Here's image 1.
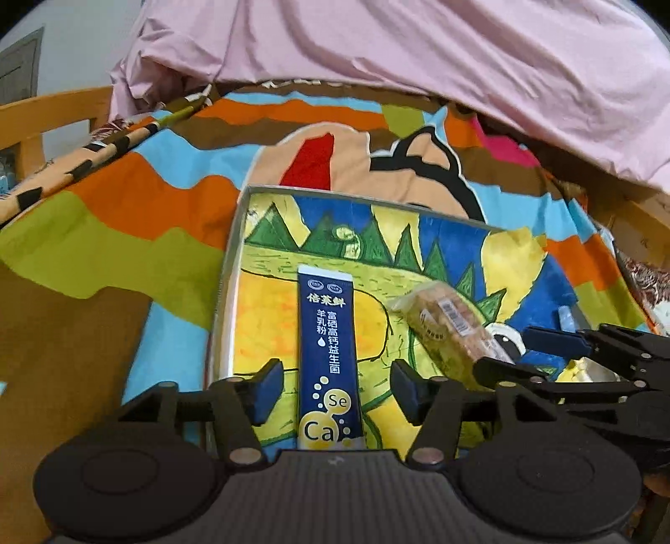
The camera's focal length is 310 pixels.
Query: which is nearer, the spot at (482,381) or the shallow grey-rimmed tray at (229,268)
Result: the spot at (482,381)
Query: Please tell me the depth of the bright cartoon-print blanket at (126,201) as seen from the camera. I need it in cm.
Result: 20.6 cm
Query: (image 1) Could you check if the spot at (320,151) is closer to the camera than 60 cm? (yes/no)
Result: yes
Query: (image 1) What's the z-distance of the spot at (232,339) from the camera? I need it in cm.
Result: 18.9 cm
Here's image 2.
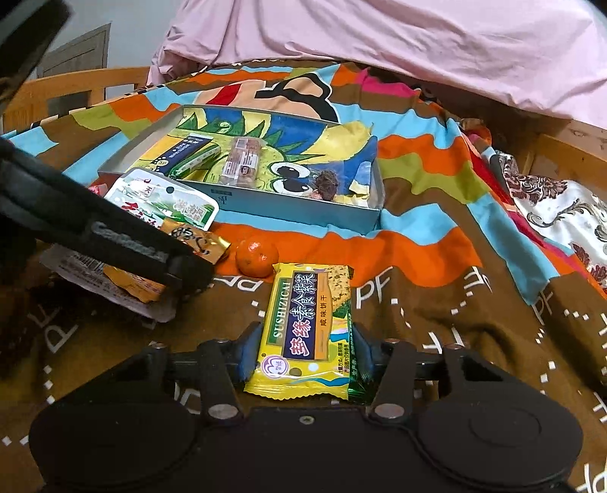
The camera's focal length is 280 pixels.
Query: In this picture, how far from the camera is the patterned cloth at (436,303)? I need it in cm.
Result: 17.3 cm
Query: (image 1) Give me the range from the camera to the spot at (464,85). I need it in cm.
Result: 42.4 cm
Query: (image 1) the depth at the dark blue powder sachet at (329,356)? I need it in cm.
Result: 19.4 cm
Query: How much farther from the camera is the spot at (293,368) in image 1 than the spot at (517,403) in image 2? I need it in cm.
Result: 14.1 cm
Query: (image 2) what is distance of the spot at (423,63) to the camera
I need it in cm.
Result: 49.2 cm
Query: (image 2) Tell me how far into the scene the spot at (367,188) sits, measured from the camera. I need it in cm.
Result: 34.6 cm
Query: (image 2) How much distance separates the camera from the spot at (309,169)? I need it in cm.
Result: 38.2 cm
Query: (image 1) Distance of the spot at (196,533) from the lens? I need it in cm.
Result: 3.6 cm
